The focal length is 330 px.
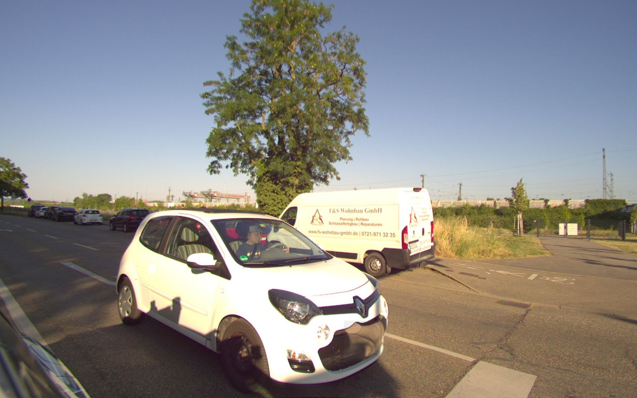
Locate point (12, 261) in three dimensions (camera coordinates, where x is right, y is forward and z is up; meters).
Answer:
(-8.03, 8.82, -1.65)

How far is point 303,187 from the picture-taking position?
22189 mm

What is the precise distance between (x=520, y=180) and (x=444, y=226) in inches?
960

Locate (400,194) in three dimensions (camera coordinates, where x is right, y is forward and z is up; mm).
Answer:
(2318, 8807, 75)

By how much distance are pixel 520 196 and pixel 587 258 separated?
21544 millimetres

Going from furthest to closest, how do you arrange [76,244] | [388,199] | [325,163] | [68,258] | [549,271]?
[325,163] > [76,244] > [549,271] > [68,258] > [388,199]

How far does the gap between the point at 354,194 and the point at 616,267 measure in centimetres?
931

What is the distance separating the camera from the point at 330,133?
69.0 feet

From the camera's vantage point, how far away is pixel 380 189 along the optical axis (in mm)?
9256

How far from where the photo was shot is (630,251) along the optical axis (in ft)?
58.2

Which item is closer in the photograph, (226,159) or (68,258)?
(68,258)

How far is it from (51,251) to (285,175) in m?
13.3

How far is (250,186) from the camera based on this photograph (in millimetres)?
25650

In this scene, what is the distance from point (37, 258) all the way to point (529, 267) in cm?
1498

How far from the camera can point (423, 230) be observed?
9443 millimetres

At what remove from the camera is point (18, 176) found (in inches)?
2716

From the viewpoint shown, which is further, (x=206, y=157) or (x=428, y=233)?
(x=206, y=157)

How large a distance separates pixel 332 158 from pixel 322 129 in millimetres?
1805

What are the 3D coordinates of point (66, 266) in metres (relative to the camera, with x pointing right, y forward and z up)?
(-6.20, 8.31, -1.68)

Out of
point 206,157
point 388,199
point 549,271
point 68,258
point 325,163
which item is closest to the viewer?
point 388,199

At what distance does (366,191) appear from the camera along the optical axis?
951 centimetres

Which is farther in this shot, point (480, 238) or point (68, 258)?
point (480, 238)

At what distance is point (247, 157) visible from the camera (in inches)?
901
